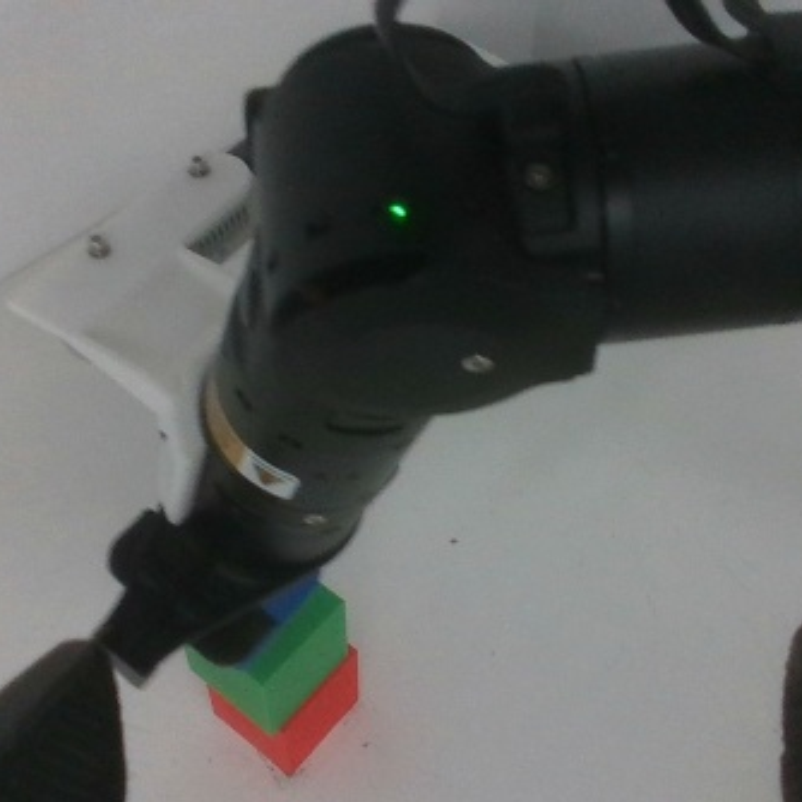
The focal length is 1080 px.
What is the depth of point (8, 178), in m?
0.668
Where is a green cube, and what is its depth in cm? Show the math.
Position in the image: (267, 685)
Edge pixels: (225, 697), (324, 589)
Size in the image = sqrt((324 - 225)^2 + (697 - 589)^2) = 147 px
Physical size: about 6.3 cm
Distance from the camera = focal length * physical size / size in the image = 1080 * 6.3 / 147 = 46.3 cm
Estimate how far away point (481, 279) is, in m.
0.193
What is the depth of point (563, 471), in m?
0.616
